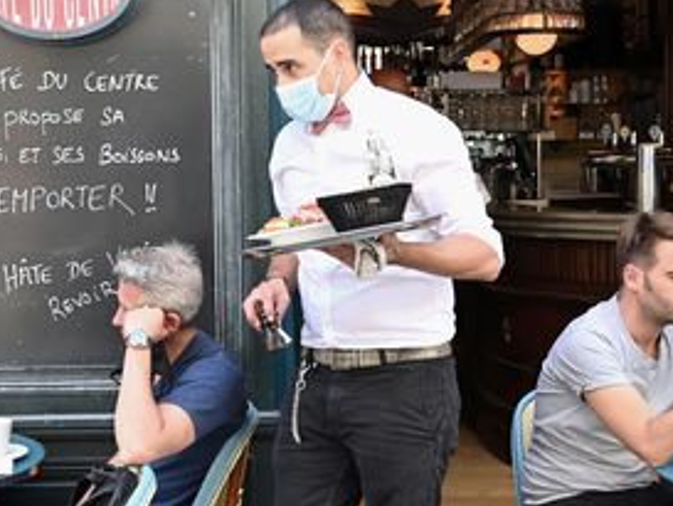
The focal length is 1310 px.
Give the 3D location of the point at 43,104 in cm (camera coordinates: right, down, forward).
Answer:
(-87, -44, 386)

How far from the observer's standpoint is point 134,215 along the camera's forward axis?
389 centimetres

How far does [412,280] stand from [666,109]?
8109 millimetres

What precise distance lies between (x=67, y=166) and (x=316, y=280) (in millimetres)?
1097

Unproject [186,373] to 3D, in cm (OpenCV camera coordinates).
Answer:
(-39, 31, 334)

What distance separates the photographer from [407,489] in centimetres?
304

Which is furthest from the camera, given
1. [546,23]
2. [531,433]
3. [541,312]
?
[546,23]

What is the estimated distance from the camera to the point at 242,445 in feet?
11.1

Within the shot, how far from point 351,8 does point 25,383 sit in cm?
956

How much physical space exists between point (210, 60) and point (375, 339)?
1.21 meters

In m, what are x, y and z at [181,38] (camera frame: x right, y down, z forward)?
(-0.46, -0.64, 3.87)

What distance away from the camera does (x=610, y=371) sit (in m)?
3.18

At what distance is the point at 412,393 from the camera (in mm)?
3056

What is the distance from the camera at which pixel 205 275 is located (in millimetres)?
3906

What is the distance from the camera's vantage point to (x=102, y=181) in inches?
153

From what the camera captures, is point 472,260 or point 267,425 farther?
point 267,425

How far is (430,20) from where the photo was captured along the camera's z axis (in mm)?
12815

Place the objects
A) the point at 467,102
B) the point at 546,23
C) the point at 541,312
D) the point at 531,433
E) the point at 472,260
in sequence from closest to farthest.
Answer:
the point at 472,260, the point at 531,433, the point at 541,312, the point at 546,23, the point at 467,102

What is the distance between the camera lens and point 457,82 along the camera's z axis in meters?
11.4

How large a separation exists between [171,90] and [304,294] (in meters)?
0.97

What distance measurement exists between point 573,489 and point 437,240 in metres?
0.88

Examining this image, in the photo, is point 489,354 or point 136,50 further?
point 489,354

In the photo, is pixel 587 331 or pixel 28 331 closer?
pixel 587 331
